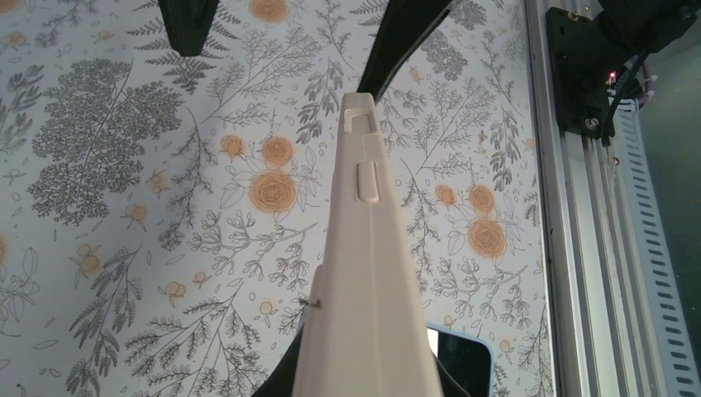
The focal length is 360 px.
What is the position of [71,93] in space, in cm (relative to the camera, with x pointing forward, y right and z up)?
(30.0, -23.8, 8.8)

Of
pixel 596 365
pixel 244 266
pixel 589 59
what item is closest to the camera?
pixel 244 266

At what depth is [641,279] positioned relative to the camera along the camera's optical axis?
14.03 inches

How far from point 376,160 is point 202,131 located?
0.273 m

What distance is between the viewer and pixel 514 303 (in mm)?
321

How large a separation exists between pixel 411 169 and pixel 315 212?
10.5 cm

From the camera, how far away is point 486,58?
434mm

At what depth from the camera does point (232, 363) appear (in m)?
0.253

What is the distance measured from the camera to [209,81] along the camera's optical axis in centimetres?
33.4

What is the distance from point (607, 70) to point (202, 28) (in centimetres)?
44.4

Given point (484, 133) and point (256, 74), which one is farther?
point (484, 133)

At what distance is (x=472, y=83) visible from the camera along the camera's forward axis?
41.2 cm

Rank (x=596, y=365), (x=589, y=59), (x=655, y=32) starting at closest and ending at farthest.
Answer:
(x=596, y=365) < (x=655, y=32) < (x=589, y=59)

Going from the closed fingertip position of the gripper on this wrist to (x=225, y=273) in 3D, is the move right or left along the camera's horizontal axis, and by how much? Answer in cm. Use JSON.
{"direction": "left", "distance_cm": 9.9}

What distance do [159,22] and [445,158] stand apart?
0.312m

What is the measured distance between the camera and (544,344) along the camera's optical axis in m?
0.313

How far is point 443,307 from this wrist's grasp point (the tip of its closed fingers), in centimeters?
23.0

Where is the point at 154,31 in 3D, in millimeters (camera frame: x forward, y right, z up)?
(341, -190, 159)

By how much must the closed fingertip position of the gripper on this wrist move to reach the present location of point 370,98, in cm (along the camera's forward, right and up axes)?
(2.5, 0.4, 6.8)

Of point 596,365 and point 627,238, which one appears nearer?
point 596,365

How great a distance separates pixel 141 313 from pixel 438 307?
0.229m

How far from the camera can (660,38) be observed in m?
0.344

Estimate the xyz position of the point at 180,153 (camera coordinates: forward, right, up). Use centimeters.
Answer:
(30.2, -14.5, 3.7)

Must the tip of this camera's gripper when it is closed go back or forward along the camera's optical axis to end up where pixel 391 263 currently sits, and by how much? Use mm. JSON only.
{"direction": "back", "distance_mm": 35}

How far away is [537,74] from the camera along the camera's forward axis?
443mm

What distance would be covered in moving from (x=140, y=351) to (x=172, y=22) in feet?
0.696
